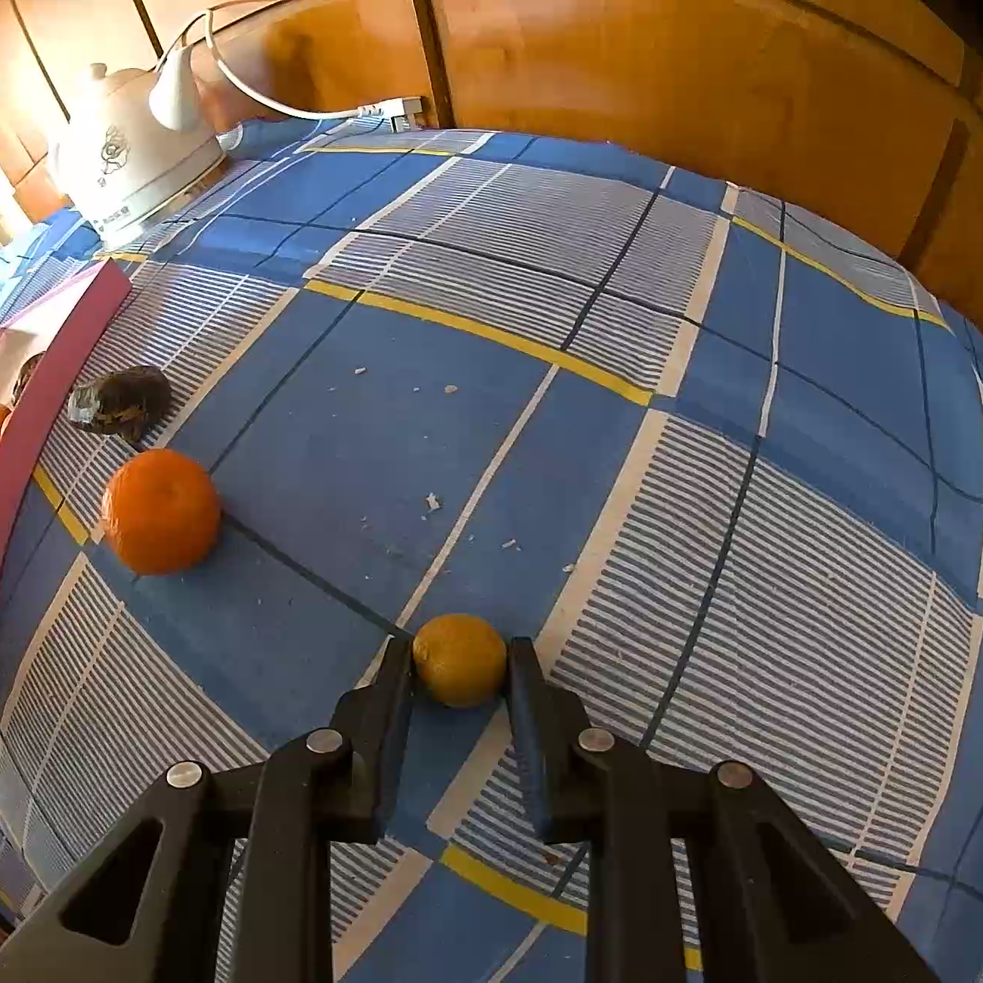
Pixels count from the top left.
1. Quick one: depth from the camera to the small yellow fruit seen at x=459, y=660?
I'd say 10.7 centimeters.
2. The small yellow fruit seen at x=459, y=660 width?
It's about 2.3 centimeters across.
